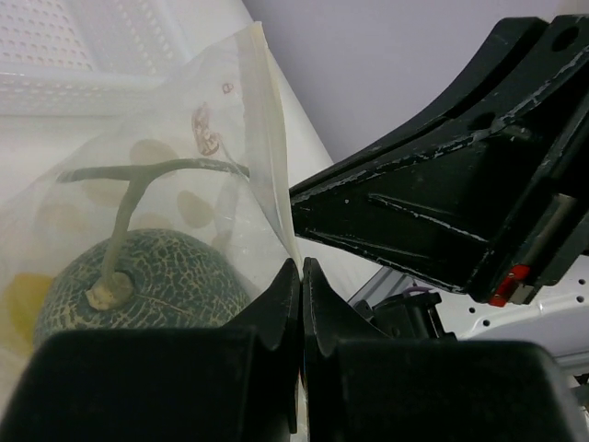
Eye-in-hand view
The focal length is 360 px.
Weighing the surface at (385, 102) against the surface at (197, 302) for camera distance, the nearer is the surface at (197, 302).
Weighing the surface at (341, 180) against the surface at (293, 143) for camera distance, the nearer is the surface at (341, 180).
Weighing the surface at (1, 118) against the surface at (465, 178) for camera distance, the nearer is the surface at (465, 178).
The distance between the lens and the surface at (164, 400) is 3.1cm.
